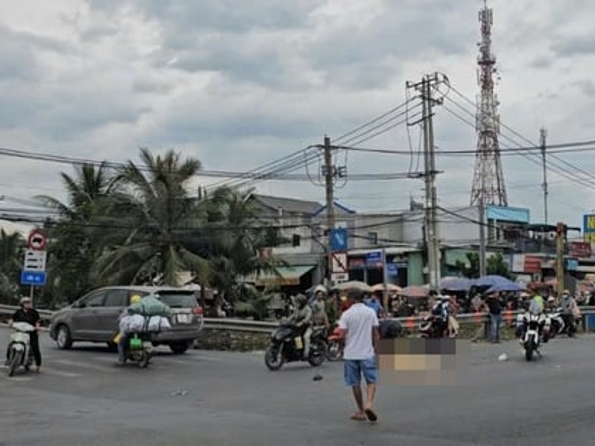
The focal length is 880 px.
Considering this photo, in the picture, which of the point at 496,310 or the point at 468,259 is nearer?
the point at 496,310

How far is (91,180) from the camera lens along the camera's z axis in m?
42.0

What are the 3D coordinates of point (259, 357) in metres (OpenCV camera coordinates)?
(-0.95, 3.41, 22.34)

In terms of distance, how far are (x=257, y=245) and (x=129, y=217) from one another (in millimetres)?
5468

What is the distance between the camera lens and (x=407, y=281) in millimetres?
52032

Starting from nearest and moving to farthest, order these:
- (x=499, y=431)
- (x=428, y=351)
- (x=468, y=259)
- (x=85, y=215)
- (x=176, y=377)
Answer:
1. (x=499, y=431)
2. (x=428, y=351)
3. (x=176, y=377)
4. (x=85, y=215)
5. (x=468, y=259)

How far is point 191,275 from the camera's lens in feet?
113

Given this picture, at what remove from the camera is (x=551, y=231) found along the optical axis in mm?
63814

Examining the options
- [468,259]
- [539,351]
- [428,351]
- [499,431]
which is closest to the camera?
[499,431]

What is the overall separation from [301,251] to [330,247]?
31213 millimetres

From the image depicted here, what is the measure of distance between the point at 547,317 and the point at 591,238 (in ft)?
176

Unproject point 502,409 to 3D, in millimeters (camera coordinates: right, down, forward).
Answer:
(2666, 2436, 11423)

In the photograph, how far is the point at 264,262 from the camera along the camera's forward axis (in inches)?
1474

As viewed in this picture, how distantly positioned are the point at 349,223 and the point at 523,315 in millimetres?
42170

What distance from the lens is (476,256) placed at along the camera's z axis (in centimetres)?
5275

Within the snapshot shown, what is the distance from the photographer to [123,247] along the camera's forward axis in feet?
113

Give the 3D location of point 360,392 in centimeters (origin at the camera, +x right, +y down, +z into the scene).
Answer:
(76, 205, 1061)

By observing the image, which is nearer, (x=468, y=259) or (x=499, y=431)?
(x=499, y=431)

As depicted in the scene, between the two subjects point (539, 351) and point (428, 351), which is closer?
point (428, 351)

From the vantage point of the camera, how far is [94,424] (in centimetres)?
1081

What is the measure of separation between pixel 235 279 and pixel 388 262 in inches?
725

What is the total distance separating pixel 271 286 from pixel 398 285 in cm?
1148

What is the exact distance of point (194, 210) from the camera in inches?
1389
